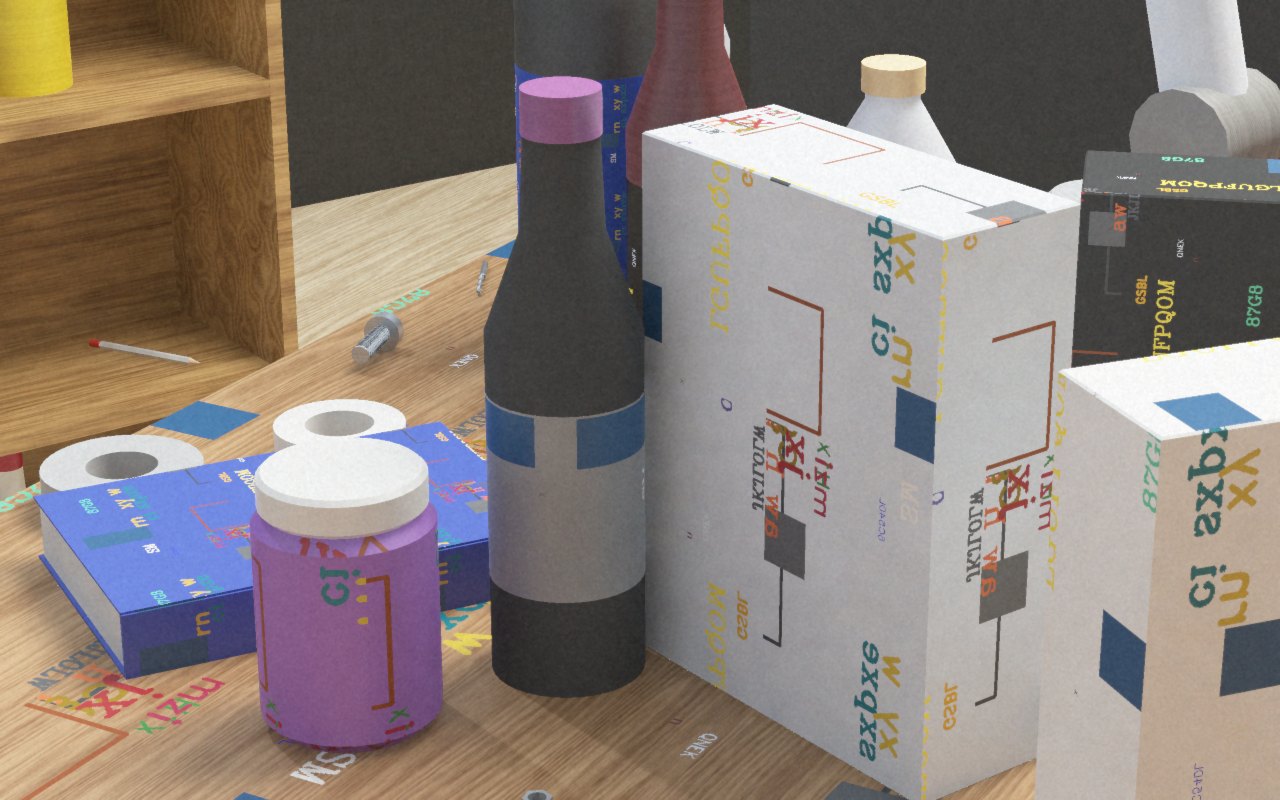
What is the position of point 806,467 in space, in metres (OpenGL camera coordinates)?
(0.059, -0.024, -0.962)

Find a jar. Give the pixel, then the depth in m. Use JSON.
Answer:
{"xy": [346, 594], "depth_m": 0.962}

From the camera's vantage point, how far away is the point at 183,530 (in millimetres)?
1109

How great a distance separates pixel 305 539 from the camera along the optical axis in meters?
0.961

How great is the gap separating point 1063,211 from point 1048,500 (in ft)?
0.347

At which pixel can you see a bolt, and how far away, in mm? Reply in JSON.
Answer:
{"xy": [378, 336], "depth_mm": 1369}

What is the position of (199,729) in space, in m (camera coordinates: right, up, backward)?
(-0.164, -0.123, -1.010)

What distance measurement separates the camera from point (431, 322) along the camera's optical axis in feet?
4.678

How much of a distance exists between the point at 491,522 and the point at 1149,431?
33.4 centimetres

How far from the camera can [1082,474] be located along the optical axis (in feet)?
2.627

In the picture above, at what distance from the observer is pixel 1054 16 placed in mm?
1686

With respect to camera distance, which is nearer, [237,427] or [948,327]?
[948,327]

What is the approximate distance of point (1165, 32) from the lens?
1311 millimetres

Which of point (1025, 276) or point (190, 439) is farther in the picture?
point (190, 439)

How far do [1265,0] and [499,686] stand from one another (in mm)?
797

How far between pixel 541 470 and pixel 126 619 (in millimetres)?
175

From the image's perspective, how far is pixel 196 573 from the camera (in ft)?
3.512

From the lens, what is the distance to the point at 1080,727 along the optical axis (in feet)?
2.701

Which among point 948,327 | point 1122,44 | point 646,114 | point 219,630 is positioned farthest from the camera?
point 1122,44
